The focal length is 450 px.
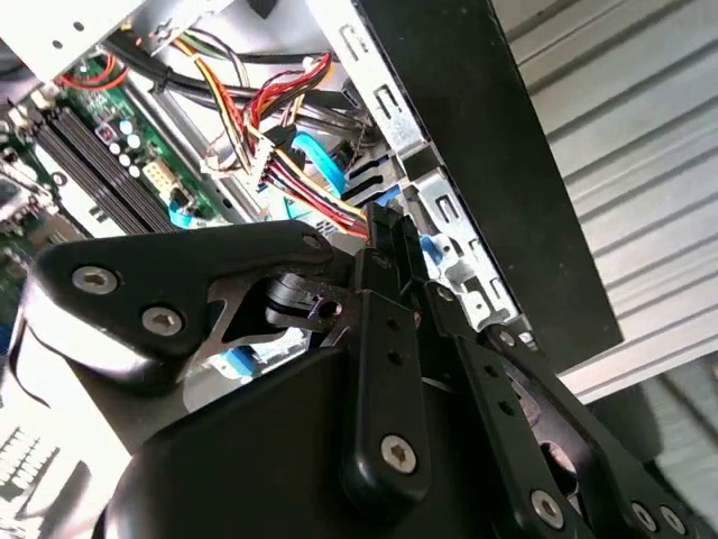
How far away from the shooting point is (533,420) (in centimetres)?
10.8

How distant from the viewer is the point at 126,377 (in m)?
0.067

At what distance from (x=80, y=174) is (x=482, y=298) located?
285 mm

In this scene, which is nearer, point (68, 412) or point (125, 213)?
point (68, 412)

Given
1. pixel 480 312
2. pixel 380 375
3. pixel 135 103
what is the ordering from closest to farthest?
pixel 380 375 → pixel 480 312 → pixel 135 103

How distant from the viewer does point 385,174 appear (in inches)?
9.97

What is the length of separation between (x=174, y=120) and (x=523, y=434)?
30.9 centimetres

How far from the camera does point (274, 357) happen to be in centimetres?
22.4

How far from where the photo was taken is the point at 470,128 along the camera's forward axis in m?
0.153

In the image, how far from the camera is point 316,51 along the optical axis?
295mm

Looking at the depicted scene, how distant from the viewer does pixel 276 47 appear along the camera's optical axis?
29.3cm

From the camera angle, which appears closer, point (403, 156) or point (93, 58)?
point (403, 156)

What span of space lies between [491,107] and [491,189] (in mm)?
30

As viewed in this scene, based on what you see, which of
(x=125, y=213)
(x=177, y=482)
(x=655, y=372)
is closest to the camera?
(x=177, y=482)

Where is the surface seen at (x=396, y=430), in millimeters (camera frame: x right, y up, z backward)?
(6, -25, -68)

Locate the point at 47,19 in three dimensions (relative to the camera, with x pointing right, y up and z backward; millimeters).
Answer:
(-100, 80, -141)

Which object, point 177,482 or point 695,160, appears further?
point 695,160

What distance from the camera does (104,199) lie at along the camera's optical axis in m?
0.320

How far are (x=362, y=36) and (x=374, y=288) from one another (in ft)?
0.280

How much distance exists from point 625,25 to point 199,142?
1.006 ft

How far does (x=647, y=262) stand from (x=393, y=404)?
409 mm

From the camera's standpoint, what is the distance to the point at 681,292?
41.1 cm

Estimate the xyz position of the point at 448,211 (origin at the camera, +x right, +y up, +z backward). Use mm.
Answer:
(36, 22, -175)
